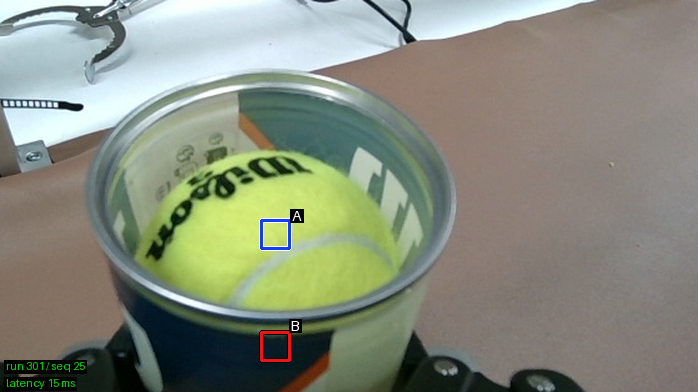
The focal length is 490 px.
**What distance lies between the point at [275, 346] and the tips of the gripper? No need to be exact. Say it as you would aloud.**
Eight centimetres.

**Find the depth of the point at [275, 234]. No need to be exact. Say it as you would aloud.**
Twelve centimetres.

